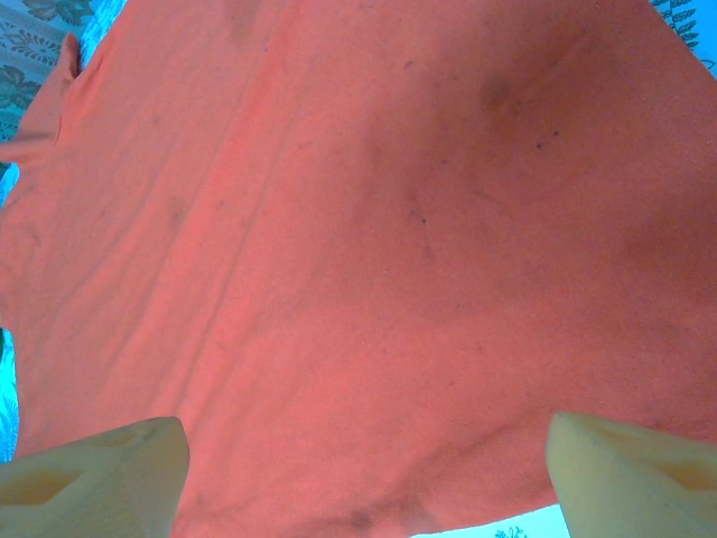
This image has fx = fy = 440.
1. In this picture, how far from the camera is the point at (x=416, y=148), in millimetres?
~198 mm
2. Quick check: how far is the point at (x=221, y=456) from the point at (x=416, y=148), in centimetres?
~21.2 cm
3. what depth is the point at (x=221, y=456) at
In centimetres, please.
~26.5 cm
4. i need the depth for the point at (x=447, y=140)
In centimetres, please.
~18.9 cm
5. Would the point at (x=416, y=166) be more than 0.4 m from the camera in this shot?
no
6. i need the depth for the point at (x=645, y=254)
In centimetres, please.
~14.4 cm
